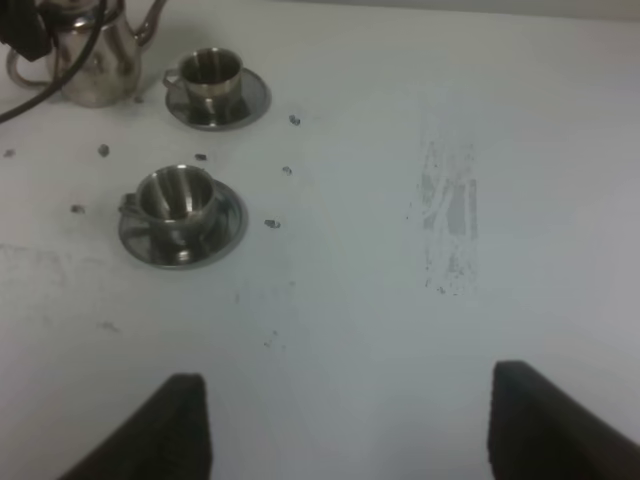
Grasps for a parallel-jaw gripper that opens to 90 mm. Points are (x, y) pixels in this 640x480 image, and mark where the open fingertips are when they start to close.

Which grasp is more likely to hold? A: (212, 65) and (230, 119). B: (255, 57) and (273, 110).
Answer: A

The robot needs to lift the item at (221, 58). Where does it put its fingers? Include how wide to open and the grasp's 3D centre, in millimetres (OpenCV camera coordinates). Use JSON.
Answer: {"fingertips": [[172, 111], [262, 91]], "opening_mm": 86, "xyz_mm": [-92, -132, 557]}

